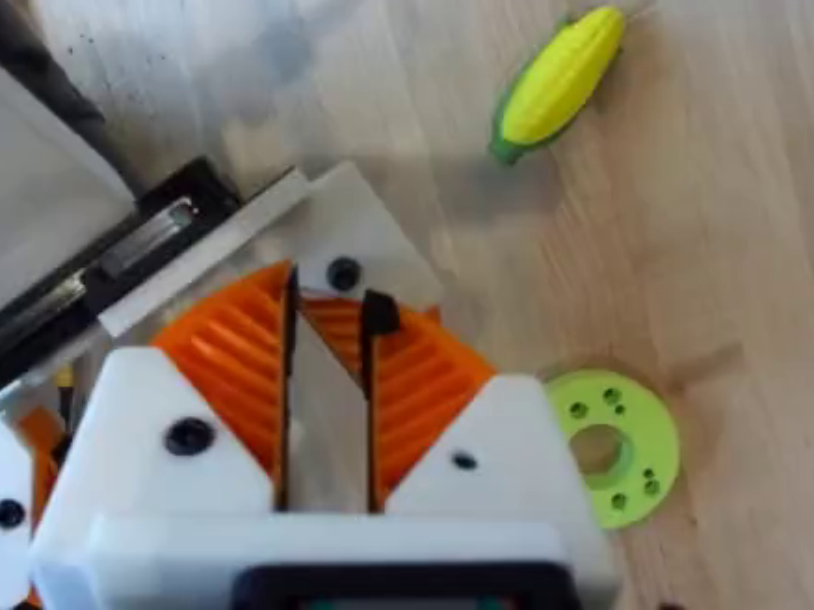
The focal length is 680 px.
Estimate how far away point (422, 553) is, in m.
0.106
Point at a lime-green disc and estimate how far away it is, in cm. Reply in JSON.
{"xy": [597, 397], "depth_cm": 36.6}
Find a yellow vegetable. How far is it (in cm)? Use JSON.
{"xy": [556, 82], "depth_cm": 33.4}
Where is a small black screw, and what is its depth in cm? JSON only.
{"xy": [192, 434], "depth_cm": 13.8}
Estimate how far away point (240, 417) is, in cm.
14.4
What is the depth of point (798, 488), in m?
0.387
